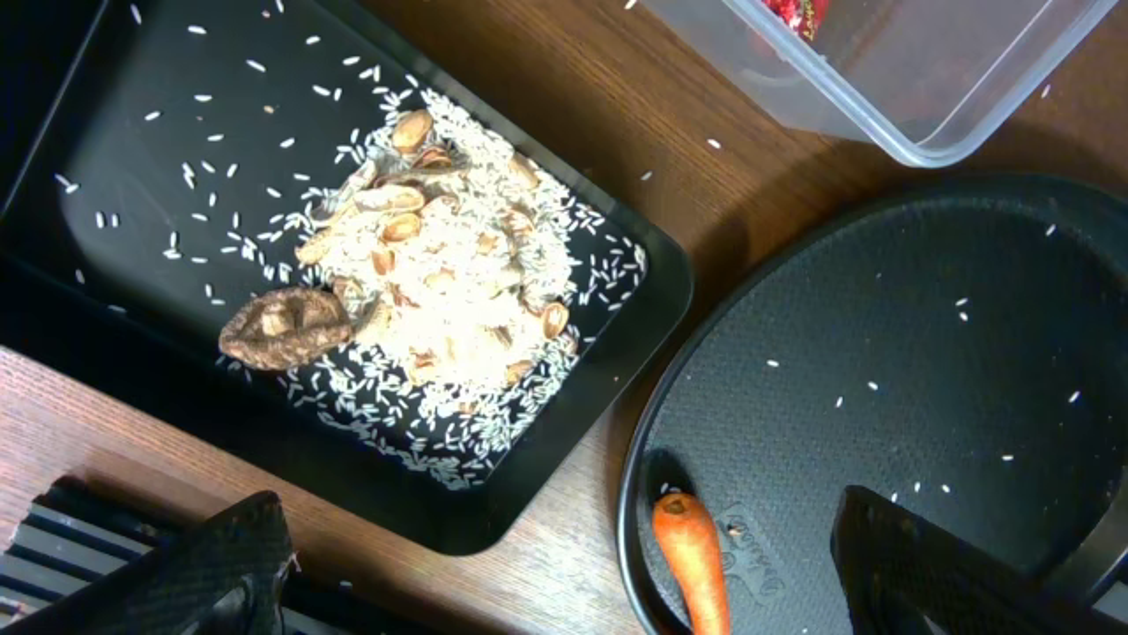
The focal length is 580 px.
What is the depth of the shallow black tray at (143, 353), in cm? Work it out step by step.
True span: about 26.4 cm
Edge pixels: (52, 113), (623, 386)
Span in the image = sqrt((623 - 52)^2 + (386 - 113)^2) = 633 px
Distance from the camera = focal length * true span / span in the image = 580 * 26.4 / 633 = 24.2 cm
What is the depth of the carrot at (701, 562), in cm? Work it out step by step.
True span: about 2.8 cm
Edge pixels: (674, 573), (720, 555)
Span in the image = sqrt((720 - 674)^2 + (573 - 555)^2) = 49 px
Distance from the camera = focal length * true span / span in the image = 580 * 2.8 / 49 = 33.1 cm
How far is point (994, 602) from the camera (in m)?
0.061
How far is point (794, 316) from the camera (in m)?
0.306
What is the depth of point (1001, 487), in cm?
36.7
